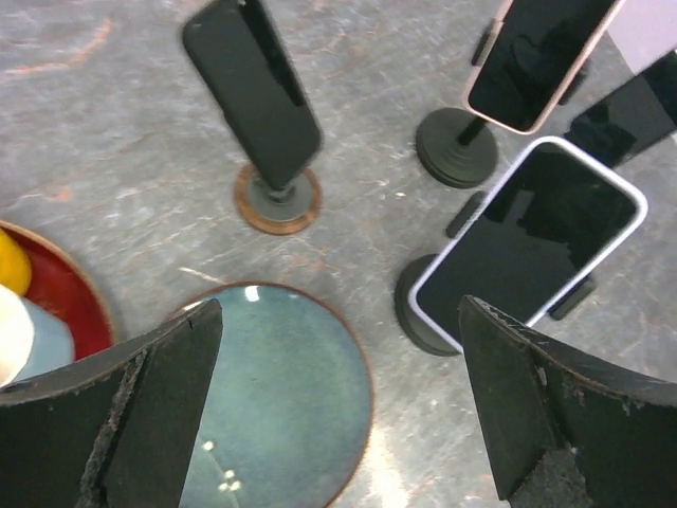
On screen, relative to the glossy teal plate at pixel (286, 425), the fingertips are higher.
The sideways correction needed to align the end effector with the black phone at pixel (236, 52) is 0.076 m to the left.
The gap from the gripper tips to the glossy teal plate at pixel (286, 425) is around 0.265 m.
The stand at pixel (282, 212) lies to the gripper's left.
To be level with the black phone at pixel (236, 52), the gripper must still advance 0.222 m.
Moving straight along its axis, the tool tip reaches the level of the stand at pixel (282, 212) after 0.232 m.
